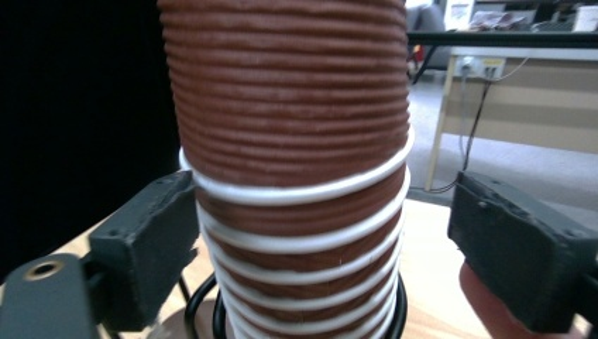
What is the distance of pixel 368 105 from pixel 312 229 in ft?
0.140

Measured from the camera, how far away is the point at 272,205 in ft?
0.311

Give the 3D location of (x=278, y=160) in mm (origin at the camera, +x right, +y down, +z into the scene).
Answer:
(-6, -3, 91)

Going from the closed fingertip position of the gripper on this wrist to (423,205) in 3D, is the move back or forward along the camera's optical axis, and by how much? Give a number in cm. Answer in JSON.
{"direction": "forward", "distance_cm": 32.3}

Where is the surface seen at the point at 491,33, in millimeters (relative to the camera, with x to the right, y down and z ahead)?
(546, -383, 858)

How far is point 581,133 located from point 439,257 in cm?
128.7

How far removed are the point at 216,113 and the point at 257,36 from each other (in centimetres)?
2.6

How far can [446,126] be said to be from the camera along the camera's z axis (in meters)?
1.396

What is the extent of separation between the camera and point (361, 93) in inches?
3.47

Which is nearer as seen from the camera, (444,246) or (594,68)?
(444,246)

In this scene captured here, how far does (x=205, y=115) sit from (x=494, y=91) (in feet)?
4.768

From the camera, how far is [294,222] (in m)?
0.098

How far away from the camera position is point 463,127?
135.7 centimetres

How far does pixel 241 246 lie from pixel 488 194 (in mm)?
77

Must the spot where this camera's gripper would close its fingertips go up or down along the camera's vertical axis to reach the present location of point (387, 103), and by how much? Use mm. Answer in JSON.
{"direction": "up", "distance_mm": 27}

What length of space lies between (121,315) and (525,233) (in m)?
0.089

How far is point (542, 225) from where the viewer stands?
0.208ft

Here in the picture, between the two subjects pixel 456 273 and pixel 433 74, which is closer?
pixel 456 273

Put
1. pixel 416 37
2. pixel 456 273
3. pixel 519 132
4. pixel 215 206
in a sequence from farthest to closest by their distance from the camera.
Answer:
pixel 519 132 → pixel 416 37 → pixel 456 273 → pixel 215 206

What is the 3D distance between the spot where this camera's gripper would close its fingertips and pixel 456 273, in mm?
291

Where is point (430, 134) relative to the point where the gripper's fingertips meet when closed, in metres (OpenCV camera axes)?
(0.931, -0.249, 2.051)

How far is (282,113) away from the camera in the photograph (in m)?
0.085

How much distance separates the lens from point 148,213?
69 millimetres

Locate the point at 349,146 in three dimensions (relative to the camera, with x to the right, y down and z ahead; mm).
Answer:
(15, -7, 92)

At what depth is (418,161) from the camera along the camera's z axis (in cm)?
184.0

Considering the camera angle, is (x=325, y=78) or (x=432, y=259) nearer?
(x=325, y=78)

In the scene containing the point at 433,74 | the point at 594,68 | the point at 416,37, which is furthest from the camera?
the point at 433,74
